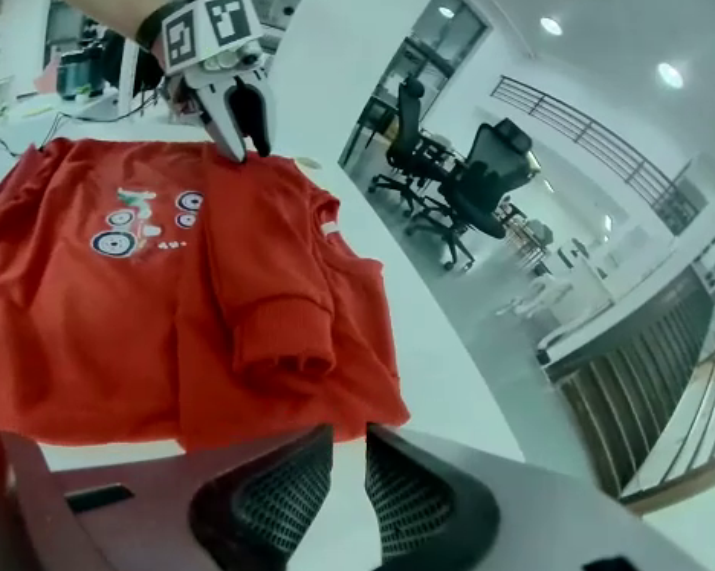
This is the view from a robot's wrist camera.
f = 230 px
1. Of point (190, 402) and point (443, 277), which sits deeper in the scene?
Point (443, 277) sits farther back.
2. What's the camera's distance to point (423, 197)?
About 227.3 cm from the camera.
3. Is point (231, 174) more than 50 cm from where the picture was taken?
No.
